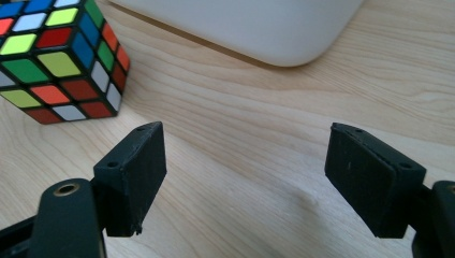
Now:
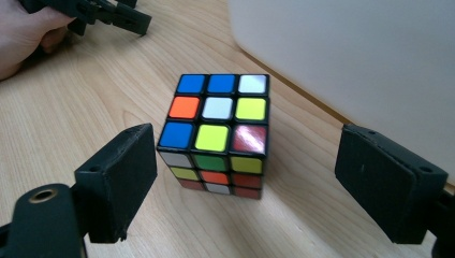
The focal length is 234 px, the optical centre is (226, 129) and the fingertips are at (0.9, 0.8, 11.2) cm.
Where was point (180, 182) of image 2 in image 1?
[31, 115]
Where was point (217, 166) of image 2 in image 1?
[36, 74]
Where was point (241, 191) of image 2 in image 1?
[92, 109]
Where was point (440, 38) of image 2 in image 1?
out of view
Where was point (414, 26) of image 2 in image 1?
out of view
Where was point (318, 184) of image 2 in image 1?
[170, 93]
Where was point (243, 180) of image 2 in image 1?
[76, 89]
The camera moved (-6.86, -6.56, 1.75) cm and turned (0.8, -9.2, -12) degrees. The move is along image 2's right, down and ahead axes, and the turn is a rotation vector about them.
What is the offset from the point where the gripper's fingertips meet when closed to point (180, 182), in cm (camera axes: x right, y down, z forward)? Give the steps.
Match in image 1: (31, 115)
Lens distortion: small
Without the rotation = (31, 115) rotated by (-0.8, 9.2, 12) degrees = (93, 87)
Disparity in y = 87 - 182 = -95 px
Pixels from centre = 87 - 129 = -42 px
Depth = (focal length * move down - pixels from centre * move ahead) / disparity = (234 * (-6.56) - (-42) * 1.75) / (-95) = (-1535.04 - (-73.5)) / (-95) = -1461.54 / (-95) = 15.4 cm
Right of the camera = (x - centre x) * depth / focal length = (180 - 226) * 15.4 / 234 = -3.0 cm
Down from the camera = (y - centre y) * depth / focal length = (182 - 129) * 15.4 / 234 = 3.5 cm
Offset = (right, down, depth) - fingertips = (-3.0, 3.5, 15.4) - (0.9, 0.8, 11.2) = (-3.9, 2.7, 4.2) cm
Between the fingers? no
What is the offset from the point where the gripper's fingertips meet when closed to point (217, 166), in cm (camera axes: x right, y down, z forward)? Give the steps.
Match in image 1: (36, 74)
Lens distortion: small
Without the rotation = (36, 74) rotated by (-0.8, 9.2, 12) degrees = (105, 52)
Disparity in y = 52 - 166 = -114 px
Pixels from centre = 52 - 129 = -77 px
Depth = (focal length * move down - pixels from centre * move ahead) / disparity = (234 * (-6.56) - (-77) * 1.75) / (-114) = (-1535.04 - (-134.75)) / (-114) = -1400.29 / (-114) = 12.3 cm
Right of the camera = (x - centre x) * depth / focal length = (217 - 226) * 12.3 / 234 = -0.5 cm
Down from the camera = (y - centre y) * depth / focal length = (166 - 129) * 12.3 / 234 = 1.9 cm
Offset = (right, down, depth) - fingertips = (-0.5, 1.9, 12.3) - (0.9, 0.8, 11.2) = (-1.4, 1.1, 1.1) cm
Between the fingers? maybe
